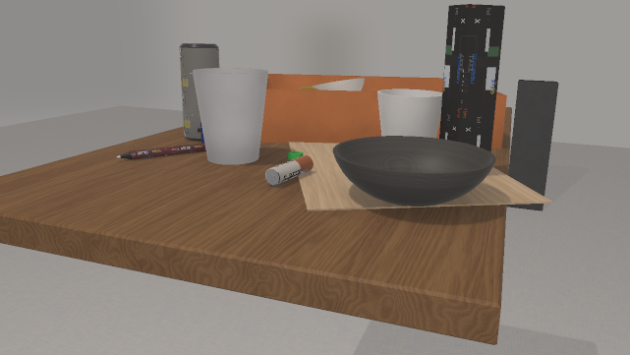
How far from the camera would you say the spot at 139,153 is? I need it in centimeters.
61.2 centimetres.

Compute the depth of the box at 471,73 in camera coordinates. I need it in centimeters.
51.9 centimetres.

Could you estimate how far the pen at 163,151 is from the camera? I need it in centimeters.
62.7 centimetres.

